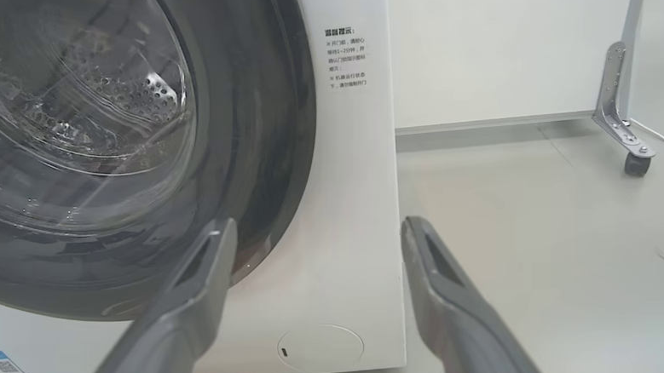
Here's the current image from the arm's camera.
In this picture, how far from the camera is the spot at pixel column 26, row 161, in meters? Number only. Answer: 0.430
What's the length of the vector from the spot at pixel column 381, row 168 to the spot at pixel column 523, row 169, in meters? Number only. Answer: 0.702
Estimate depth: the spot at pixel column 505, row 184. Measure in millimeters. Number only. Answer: 926
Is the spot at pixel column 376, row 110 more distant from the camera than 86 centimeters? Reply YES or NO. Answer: NO.
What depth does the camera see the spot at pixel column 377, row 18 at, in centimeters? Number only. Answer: 31.9
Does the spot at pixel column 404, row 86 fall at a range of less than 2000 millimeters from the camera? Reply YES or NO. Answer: YES.
